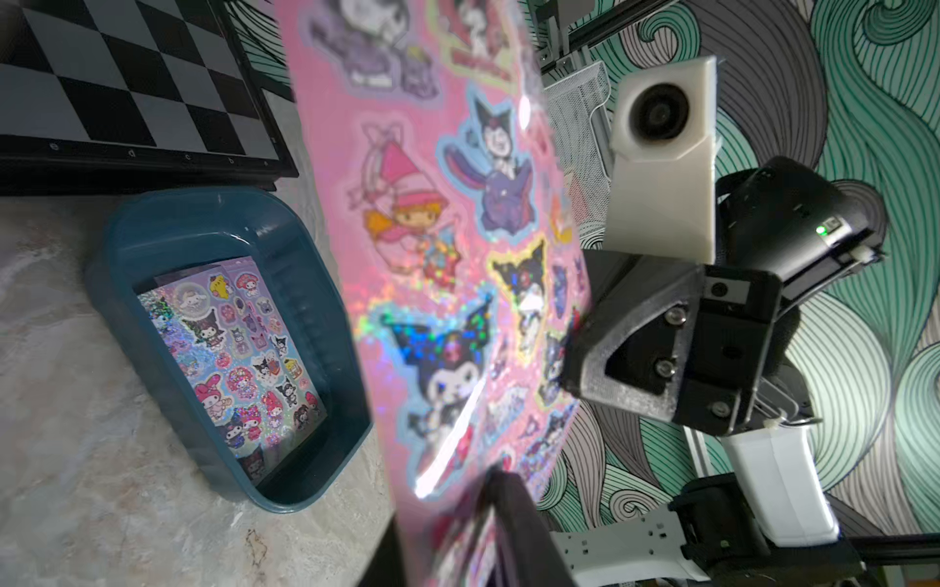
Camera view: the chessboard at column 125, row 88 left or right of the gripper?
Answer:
Left.
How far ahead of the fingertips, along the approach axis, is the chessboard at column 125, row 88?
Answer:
About 225 millimeters.
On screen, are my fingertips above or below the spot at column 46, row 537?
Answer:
Above.
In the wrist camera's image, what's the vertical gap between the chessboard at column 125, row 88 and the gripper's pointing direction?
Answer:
109 millimeters up.
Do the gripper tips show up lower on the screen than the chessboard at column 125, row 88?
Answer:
Yes.
